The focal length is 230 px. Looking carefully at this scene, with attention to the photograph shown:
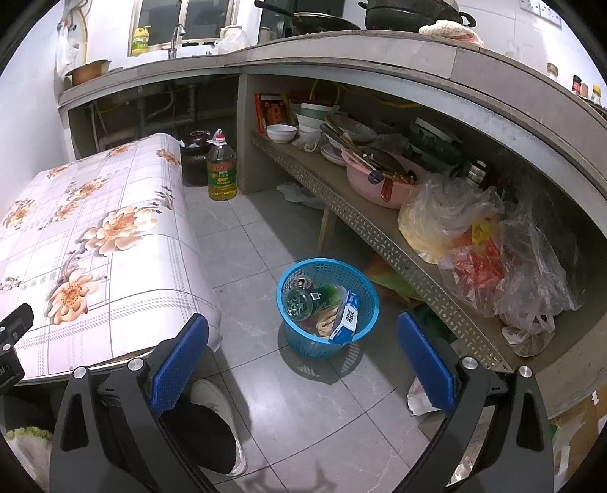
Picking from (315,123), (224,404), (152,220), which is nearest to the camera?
(152,220)

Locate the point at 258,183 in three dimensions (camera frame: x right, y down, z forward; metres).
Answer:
(-0.232, -0.375, 1.250)

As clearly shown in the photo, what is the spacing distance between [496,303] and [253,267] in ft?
2.581

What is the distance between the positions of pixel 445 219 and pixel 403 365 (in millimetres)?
495

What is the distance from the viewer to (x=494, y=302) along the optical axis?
0.284 m

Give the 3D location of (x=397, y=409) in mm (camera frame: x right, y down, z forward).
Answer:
(286, 468, 530)

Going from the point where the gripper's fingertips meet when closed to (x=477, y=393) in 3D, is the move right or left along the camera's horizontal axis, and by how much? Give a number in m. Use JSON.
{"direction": "right", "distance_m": 0.054}

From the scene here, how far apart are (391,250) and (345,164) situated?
375 millimetres

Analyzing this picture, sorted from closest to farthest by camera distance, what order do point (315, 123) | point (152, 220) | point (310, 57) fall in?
point (152, 220) → point (310, 57) → point (315, 123)

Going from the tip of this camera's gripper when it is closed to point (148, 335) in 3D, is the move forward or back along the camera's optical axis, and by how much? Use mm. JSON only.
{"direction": "forward", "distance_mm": 34}

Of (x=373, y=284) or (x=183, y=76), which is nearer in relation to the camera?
(x=373, y=284)

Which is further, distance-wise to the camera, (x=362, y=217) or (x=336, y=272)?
(x=336, y=272)

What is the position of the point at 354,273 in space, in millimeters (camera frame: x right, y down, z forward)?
(147, 62, 623)

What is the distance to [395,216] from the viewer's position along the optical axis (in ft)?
1.857

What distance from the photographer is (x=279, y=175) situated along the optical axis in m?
1.281

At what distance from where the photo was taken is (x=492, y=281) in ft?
1.002

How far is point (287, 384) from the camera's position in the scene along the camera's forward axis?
1.894ft

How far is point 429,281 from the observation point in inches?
16.67

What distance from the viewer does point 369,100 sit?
0.882 metres

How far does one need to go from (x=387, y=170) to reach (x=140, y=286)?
52.8 cm

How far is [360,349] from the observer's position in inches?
26.77

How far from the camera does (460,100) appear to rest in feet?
0.724

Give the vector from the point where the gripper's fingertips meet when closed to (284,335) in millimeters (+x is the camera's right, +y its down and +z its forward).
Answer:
(-52, 225, 564)

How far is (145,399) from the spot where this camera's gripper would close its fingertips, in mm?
95

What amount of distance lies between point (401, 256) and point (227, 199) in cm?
99.7

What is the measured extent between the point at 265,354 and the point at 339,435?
1.066 ft

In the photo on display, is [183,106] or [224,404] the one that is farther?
[183,106]
